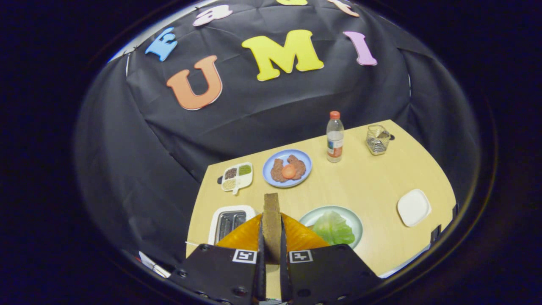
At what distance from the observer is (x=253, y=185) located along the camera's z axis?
56.2cm

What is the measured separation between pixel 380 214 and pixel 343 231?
14.9cm

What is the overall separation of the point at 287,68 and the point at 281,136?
448mm

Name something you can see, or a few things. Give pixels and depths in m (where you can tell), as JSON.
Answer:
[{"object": "leafy greens", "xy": [334, 228], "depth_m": 0.300}, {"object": "wire holder", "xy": [377, 139]}, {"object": "bottle", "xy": [335, 137], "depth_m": 0.442}, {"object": "blue plate", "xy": [287, 168], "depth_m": 0.545}, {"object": "pale green plate", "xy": [316, 214], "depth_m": 0.374}, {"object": "white square plate", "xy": [413, 207]}]

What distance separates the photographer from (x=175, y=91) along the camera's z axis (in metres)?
0.503

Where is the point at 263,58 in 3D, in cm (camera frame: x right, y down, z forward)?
(-5.8, -54.1, 49.7)

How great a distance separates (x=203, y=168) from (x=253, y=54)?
86.5 cm

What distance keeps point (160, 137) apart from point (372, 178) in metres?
1.117

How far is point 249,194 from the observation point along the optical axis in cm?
52.7

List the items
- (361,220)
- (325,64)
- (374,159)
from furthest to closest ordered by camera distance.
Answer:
(325,64)
(374,159)
(361,220)

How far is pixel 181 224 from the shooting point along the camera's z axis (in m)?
0.622

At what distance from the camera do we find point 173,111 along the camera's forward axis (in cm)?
57.0

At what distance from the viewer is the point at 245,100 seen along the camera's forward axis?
2.116ft

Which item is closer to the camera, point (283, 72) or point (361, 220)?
point (361, 220)

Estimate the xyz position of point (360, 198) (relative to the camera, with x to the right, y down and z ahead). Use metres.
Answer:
(0.292, 0.168, 0.374)

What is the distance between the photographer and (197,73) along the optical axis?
481mm

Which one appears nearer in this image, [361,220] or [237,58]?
[361,220]

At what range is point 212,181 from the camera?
644 millimetres
